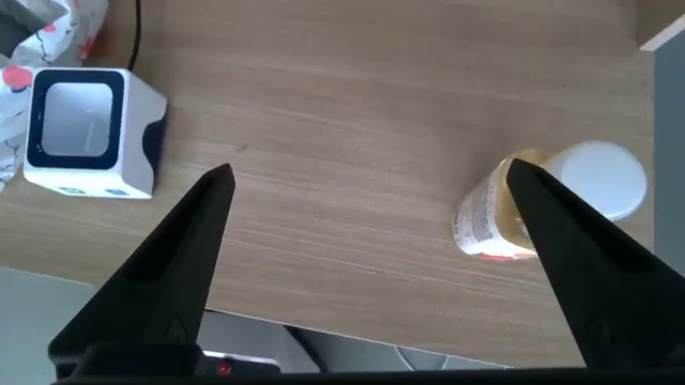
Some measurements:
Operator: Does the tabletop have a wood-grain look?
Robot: Yes, the tabletop has a wood-grain look.
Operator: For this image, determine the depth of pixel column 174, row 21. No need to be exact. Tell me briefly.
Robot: About 40 centimeters from the camera.
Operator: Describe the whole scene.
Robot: A wood-grain tabletop is seen from above, with two black gripper fingers reaching in from the bottom. On the right is a jar with a white lid, tan contents and a label, partly hidden by a finger. On the left is a white boxy device with a dark-framed front, next to a patterned white bag or wrapper and a black cable.
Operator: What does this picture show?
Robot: It shows a robot gripper's view of a wooden surface with a white-lidded container on one side and a white boxy device on the other.
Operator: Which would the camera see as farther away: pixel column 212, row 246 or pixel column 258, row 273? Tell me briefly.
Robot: I think pixel column 258, row 273.
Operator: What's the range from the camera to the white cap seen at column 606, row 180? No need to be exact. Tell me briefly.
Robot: Maybe 17 centimeters.
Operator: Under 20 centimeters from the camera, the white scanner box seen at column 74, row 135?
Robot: Nope.
